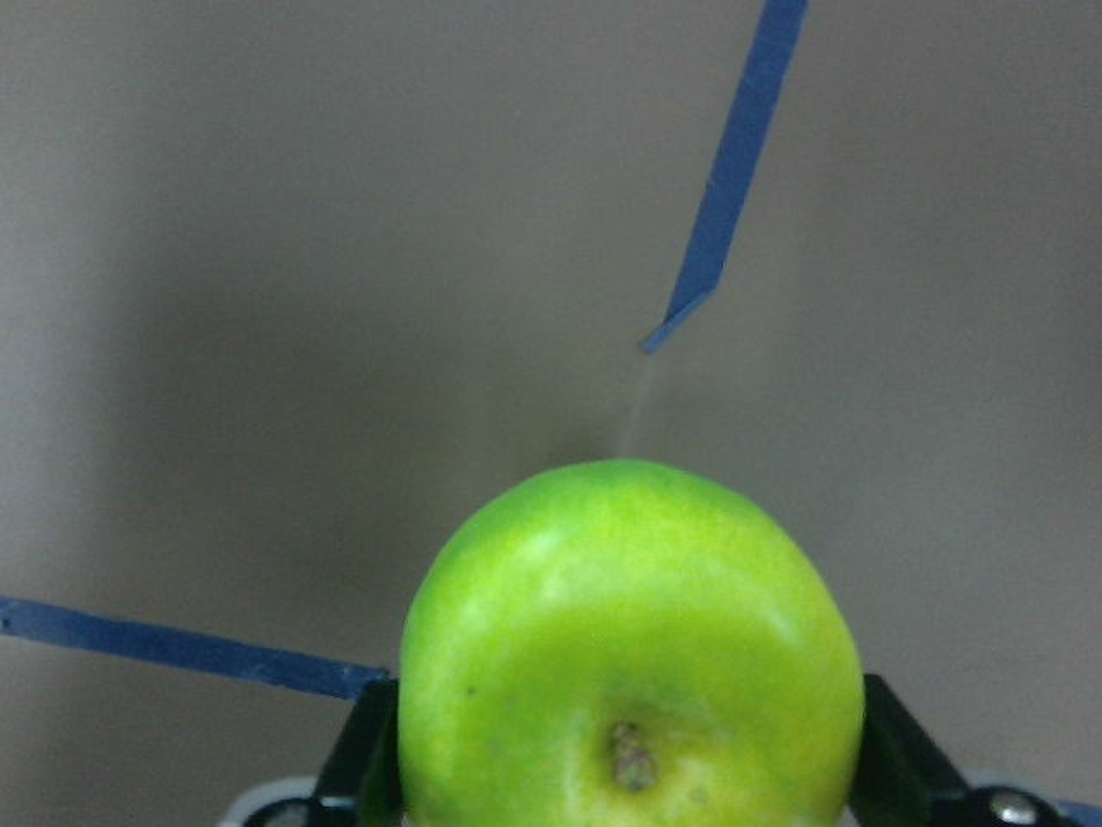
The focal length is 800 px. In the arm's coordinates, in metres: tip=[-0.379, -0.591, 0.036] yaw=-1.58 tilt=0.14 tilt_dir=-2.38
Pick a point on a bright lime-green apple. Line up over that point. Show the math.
Bright lime-green apple: at (629, 655)
Going straight down, the gripper lands at: (617, 702)
Gap right in the picture ≈ -0.002 m
Gap up in the picture ≈ 0.024 m
Picture right, in the arm's axes = (cos(yaw), sin(yaw)) = (cos(-1.58), sin(-1.58)) = (-0.009, -1.000)
Picture up, in the arm's axes = (-sin(yaw), cos(yaw)) = (1.000, -0.009)
Move = gap right × picture right + gap up × picture up = -0.002 × (-0.009, -1.000) + 0.024 × (1.000, -0.009) = (0.024, 0.002) m
Target = tip + move = (-0.379, -0.591) + (0.024, 0.002) = (-0.355, -0.589) m
Distance to move = √(0.024² + 0.002²) = 0.024 m
Already lined up (within 0.02 m)? 0.024 ≥ 0.02, so no
